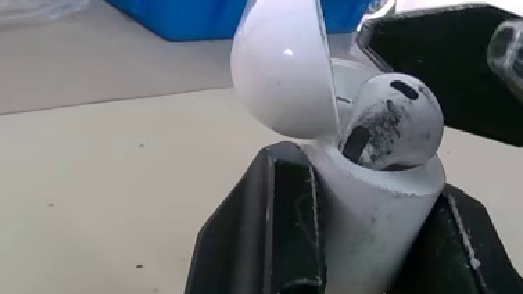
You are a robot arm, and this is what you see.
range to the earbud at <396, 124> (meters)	0.074
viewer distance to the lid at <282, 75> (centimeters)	7.0
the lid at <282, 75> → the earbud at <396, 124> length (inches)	0.7
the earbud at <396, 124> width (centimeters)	1.3
